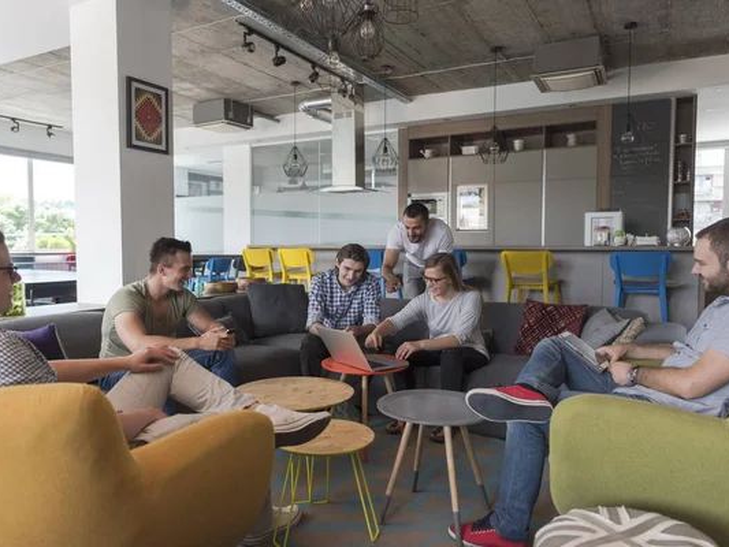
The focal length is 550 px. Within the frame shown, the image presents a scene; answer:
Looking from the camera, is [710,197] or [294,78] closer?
[294,78]

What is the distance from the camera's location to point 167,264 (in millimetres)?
2395

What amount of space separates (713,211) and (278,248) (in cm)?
838

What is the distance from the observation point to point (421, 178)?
7.80 metres

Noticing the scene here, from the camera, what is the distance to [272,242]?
9155 millimetres

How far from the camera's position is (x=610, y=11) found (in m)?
4.75

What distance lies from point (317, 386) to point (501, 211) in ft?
17.7

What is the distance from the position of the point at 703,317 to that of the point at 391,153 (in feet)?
20.4

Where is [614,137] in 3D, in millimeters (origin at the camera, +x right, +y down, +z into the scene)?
(2959, -1609, 6530)

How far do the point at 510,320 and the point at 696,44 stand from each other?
408 centimetres

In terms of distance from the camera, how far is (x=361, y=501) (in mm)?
2068

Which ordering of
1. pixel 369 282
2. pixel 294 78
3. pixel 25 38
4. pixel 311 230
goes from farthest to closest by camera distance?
pixel 311 230 > pixel 294 78 > pixel 25 38 > pixel 369 282

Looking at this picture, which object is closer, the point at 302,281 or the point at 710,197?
the point at 302,281

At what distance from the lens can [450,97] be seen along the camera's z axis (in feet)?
23.8

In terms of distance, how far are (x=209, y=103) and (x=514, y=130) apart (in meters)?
4.18

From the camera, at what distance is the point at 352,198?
8428 mm

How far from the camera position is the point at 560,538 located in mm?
1152

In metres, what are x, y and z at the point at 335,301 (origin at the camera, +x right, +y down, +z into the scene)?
(-0.18, 0.18, 3.43)

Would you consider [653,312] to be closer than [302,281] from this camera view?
Yes

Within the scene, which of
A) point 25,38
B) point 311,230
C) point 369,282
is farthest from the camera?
point 311,230

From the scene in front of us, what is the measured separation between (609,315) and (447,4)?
299cm

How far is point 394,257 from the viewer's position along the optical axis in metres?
4.30

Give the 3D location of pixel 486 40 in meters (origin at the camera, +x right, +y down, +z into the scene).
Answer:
(1.20, -2.29, 5.42)
